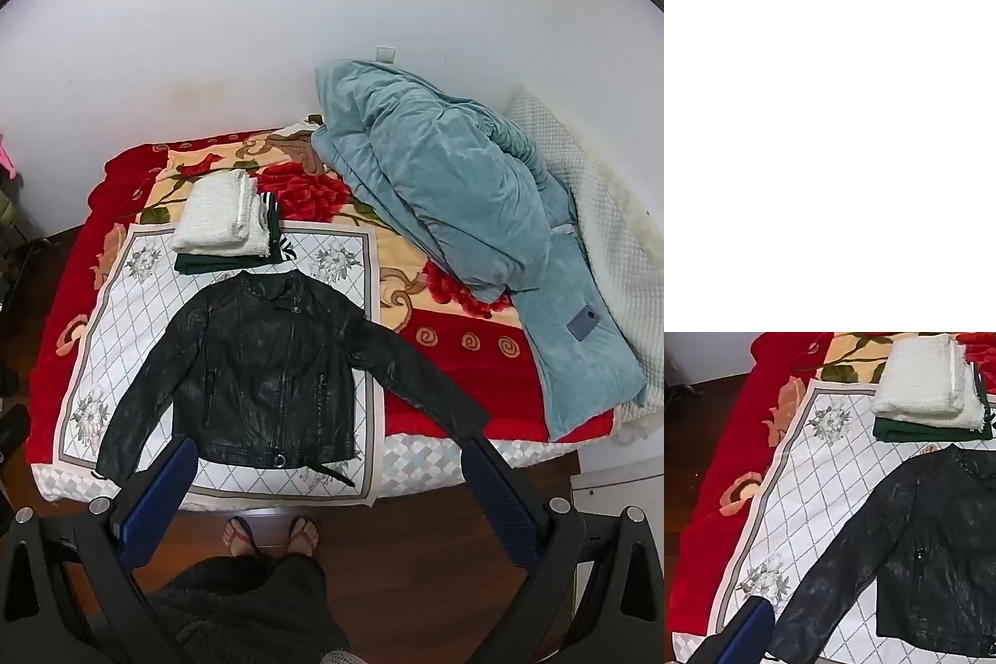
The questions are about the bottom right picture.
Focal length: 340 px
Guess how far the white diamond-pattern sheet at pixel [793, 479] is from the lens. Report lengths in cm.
89.0 cm
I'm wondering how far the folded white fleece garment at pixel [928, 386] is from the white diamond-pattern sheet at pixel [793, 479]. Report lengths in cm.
41.4 cm
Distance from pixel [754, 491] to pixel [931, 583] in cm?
51.4 cm
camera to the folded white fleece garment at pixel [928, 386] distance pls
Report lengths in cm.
74.4 cm
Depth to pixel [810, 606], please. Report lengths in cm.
68.7 cm
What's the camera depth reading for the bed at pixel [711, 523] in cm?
86.9 cm
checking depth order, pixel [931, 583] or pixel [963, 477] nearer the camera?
pixel [931, 583]
